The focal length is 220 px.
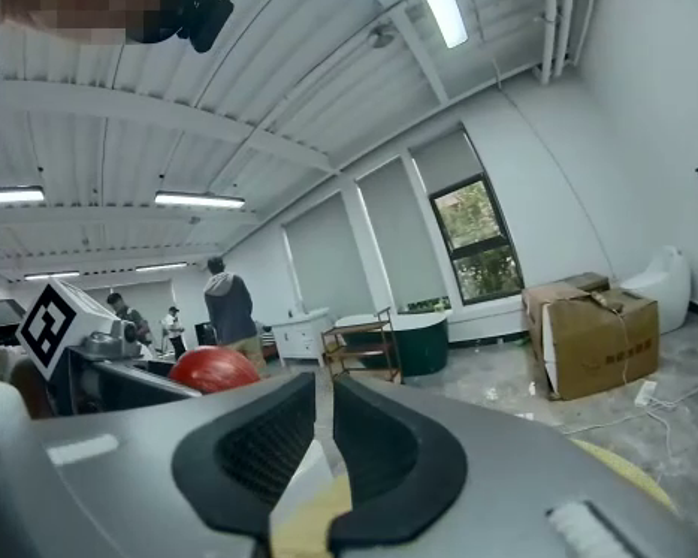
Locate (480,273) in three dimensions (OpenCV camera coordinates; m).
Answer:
(1.562, -0.057, 2.524)

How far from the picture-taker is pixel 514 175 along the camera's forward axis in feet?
6.555

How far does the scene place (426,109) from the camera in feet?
6.952

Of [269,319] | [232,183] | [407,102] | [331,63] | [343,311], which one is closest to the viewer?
[331,63]

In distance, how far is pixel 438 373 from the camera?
211.1cm

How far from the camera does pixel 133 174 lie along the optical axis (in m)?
1.733

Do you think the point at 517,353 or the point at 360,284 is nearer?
the point at 517,353

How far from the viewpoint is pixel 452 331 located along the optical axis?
258.8 cm

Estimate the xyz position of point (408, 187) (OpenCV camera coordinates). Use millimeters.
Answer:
(787, -1166, 2764)

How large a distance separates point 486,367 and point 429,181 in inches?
85.67

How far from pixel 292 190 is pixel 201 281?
2915 millimetres

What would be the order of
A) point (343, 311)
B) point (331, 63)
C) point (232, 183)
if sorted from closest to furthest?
1. point (331, 63)
2. point (232, 183)
3. point (343, 311)

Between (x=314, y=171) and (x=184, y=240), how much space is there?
10.092 ft

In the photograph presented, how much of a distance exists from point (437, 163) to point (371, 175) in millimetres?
908

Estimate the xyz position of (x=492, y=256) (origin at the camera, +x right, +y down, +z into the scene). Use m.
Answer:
(1.667, -0.241, 2.421)

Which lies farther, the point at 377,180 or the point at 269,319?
the point at 269,319

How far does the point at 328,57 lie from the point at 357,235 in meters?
2.206

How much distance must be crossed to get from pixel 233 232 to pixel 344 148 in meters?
3.029

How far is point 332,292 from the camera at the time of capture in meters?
3.600

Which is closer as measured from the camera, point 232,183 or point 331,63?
point 331,63

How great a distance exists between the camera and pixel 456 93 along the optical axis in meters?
1.896

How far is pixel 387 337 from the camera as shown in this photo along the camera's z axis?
2198 mm

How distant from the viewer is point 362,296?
3.295m
